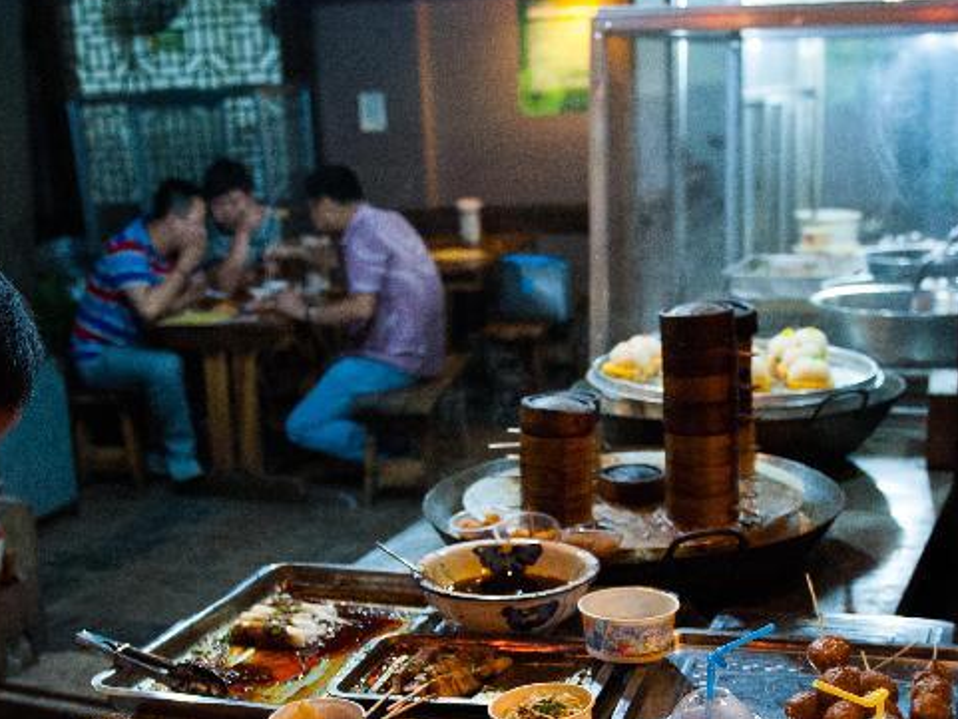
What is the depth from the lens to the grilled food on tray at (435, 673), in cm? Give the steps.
Opposite edges: (387, 669), (509, 669)
Physical span across the view ≈ 27.4 cm
Span in pixels = 509 - 387 = 122 px
Focal length ≈ 1450 px
Depth = focal length · physical span / span in pixels = 1450 · 27.4 / 122 = 325.7 cm
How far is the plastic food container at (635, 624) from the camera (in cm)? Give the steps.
Opposite edges: (577, 608), (680, 608)
Physical span across the view ≈ 22.3 cm
Span in pixels = 680 - 577 = 103 px
Depth = focal length · physical span / span in pixels = 1450 · 22.3 / 103 = 313.9 cm
